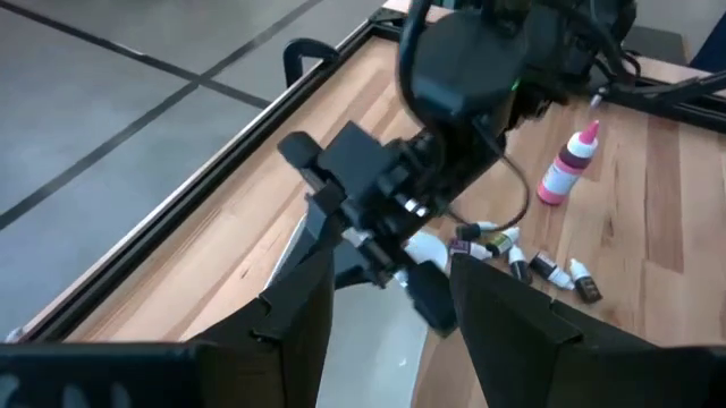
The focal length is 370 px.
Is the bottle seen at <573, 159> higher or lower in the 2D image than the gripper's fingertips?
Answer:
Higher
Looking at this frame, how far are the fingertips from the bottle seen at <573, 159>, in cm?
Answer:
About 38.8 cm
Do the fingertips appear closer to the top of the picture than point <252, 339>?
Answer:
Yes
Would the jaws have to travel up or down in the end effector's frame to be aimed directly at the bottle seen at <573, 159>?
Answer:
Down
